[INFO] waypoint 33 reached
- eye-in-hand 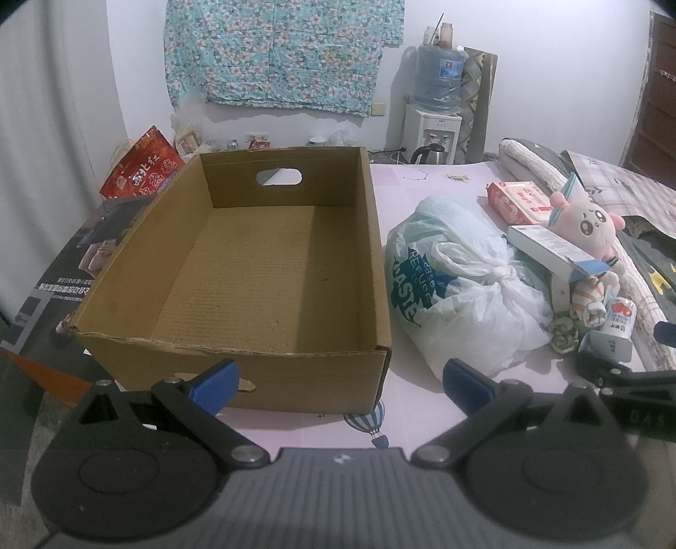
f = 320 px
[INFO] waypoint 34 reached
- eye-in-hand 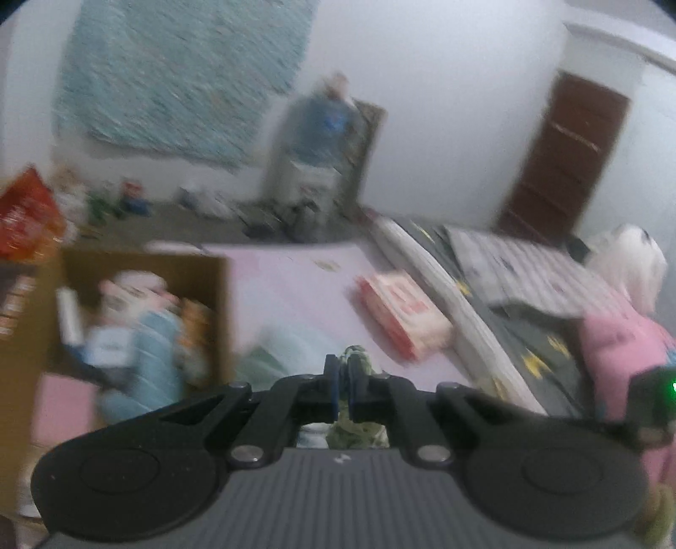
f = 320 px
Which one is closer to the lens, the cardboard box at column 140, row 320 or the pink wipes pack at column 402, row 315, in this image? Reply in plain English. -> The cardboard box is closer.
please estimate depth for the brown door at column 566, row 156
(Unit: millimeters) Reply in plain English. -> The camera is 2011 mm from the brown door at column 566, row 156.
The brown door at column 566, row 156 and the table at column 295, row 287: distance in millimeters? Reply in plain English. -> It comes to 2724 mm.
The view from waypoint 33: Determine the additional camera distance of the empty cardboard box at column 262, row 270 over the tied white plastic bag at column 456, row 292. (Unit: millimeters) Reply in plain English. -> About 125 mm further away.
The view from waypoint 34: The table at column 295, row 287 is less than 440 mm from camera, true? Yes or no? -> No
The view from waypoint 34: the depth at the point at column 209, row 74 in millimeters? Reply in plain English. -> Depth: 1225 mm.
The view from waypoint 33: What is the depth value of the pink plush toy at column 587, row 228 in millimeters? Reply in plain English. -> The pink plush toy at column 587, row 228 sits about 307 mm away.
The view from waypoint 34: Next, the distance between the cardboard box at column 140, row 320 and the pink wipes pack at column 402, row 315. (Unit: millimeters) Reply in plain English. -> Roughly 410 mm in a straight line.
